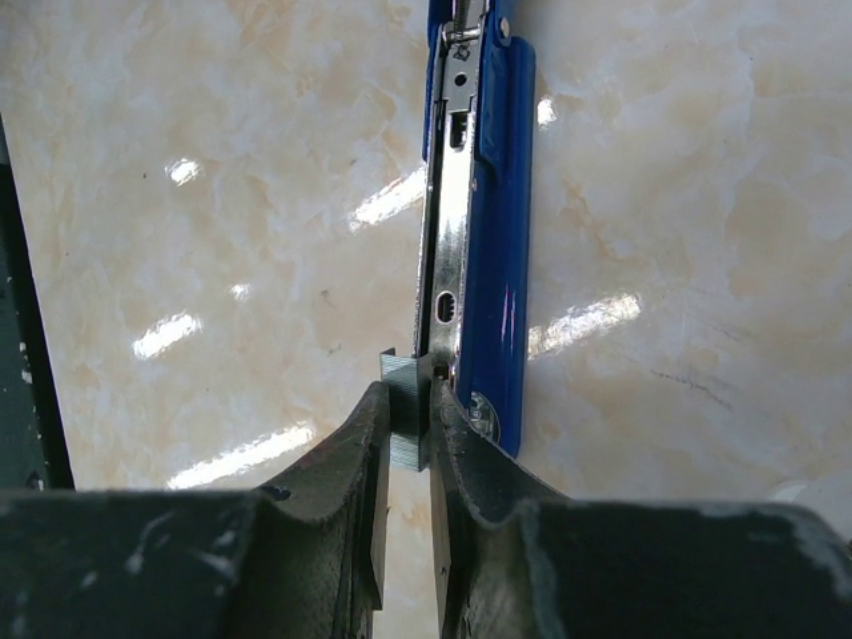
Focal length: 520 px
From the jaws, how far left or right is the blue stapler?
0.021m right
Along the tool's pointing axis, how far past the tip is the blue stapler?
0.078m
